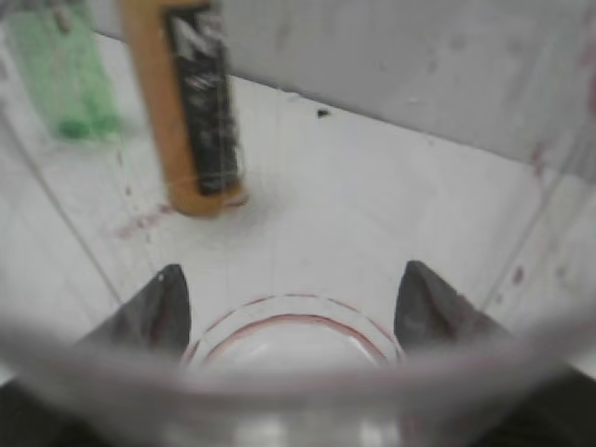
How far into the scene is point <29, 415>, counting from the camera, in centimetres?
6.1

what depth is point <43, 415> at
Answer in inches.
2.4

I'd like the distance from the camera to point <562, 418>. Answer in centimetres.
5.9

